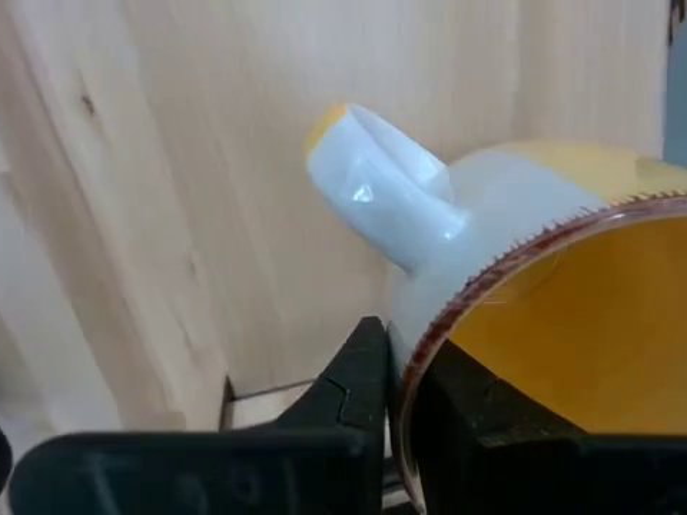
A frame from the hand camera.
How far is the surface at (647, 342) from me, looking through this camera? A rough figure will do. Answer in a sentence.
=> The surface at (647, 342) appears at a camera distance of 5 inches.
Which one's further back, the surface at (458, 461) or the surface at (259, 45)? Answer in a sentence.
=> Comparing the surface at (458, 461) with the surface at (259, 45), the object at greater depth is the surface at (259, 45).
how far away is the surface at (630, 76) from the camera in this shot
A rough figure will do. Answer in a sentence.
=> Seen from the camera, the surface at (630, 76) lies at a depth of 6 inches.
